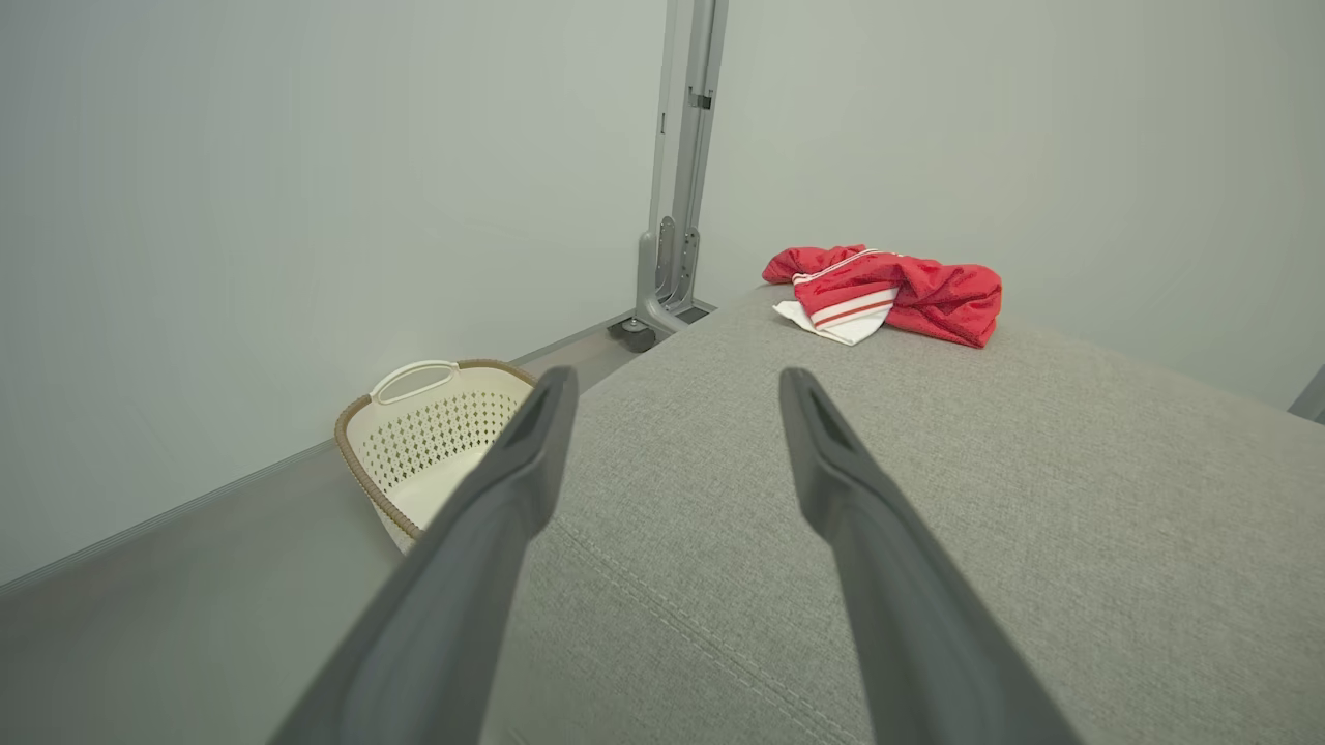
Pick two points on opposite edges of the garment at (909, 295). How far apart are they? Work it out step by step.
Real span ≈ 16.8 cm
Edge pixels: (795, 292), (1000, 299)
Span in pixels = √((1000 − 795)² + (299 − 292)²) = 205 px
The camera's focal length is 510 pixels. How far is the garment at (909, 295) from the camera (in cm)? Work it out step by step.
Depth = focal length × real span / span in pixels = 510 × 16.8 / 205 = 41.8 cm
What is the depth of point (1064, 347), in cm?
43.7
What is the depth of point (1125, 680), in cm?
20.1
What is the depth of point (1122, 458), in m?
0.309
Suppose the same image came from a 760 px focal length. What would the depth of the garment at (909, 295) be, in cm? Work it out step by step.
Depth = focal length × real span / span in pixels = 760 × 16.8 / 205 = 62.3 cm
